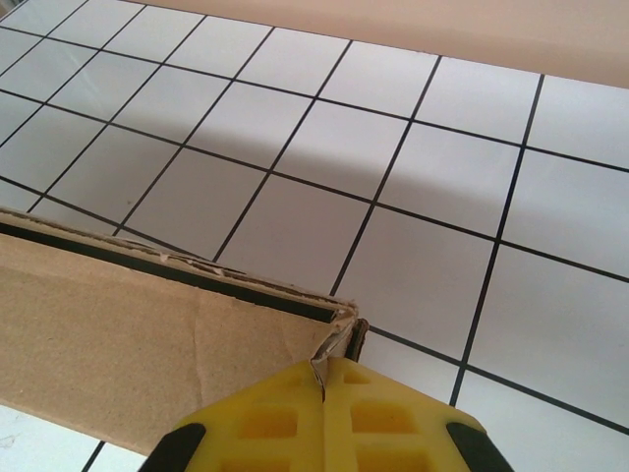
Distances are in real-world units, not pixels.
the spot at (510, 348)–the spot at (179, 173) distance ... 310 mm
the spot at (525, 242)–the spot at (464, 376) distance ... 113 mm
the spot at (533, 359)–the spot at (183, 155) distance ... 337 mm
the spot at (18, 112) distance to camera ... 440 mm
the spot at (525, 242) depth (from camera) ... 290 mm
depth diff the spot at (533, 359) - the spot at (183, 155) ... -125 mm
